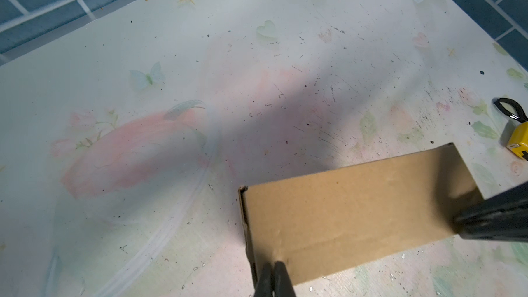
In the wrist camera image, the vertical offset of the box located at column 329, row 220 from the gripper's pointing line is 0.4 inches up.
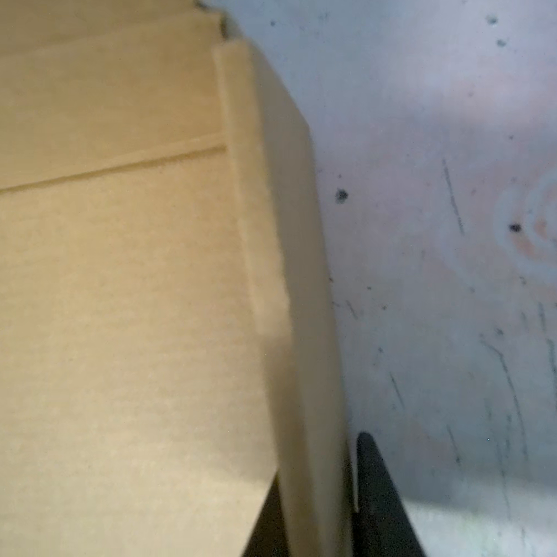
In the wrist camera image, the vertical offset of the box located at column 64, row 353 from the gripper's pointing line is 0.5 inches up.
